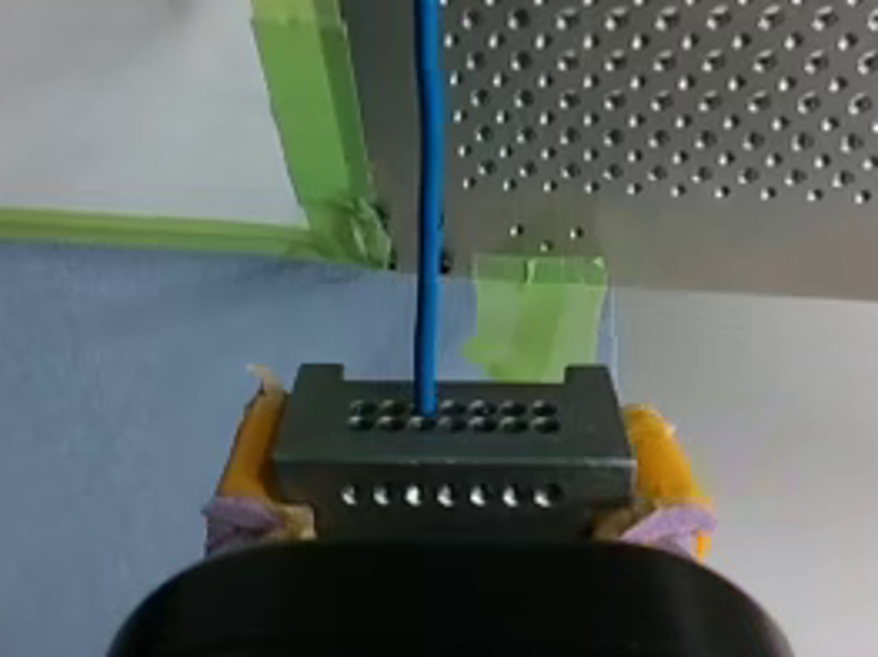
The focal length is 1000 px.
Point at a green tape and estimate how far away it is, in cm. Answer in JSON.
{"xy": [539, 291], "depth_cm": 54.0}
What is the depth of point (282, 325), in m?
0.648
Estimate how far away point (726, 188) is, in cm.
47.1
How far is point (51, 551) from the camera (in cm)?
75.6
